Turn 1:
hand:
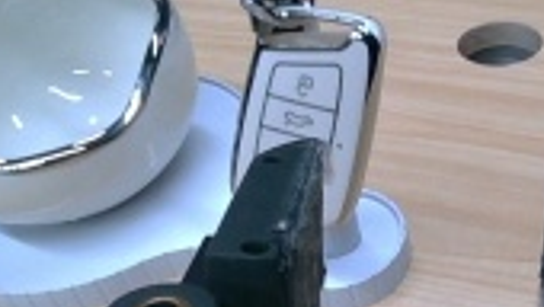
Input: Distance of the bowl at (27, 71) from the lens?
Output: Looks like 36.4 centimeters.
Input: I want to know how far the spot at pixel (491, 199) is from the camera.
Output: Somewhere near 30.2 centimeters.
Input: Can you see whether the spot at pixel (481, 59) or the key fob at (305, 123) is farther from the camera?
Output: the spot at pixel (481, 59)
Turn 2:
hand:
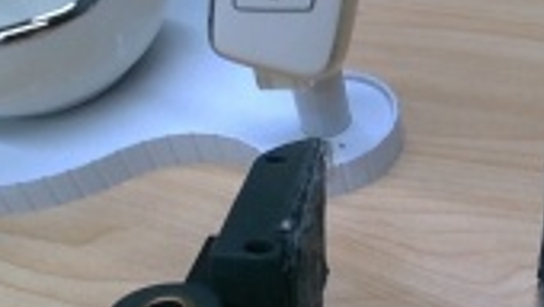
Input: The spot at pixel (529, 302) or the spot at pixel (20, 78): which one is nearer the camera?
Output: The spot at pixel (529, 302) is closest.
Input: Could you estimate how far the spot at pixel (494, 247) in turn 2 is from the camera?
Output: It's roughly 22.5 centimeters from the lens.
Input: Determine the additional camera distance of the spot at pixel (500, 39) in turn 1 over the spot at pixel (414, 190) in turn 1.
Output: Depth difference is 9.3 centimeters.
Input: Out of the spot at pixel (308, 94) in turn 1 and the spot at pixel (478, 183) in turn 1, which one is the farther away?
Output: The spot at pixel (478, 183) in turn 1 sits farther back.
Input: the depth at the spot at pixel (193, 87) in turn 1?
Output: About 32.7 centimeters from the camera.
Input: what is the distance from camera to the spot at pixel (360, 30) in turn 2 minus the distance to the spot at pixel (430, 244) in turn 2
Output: The gap is 10.8 centimeters.
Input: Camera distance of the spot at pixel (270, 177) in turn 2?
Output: Somewhere near 9.5 centimeters.
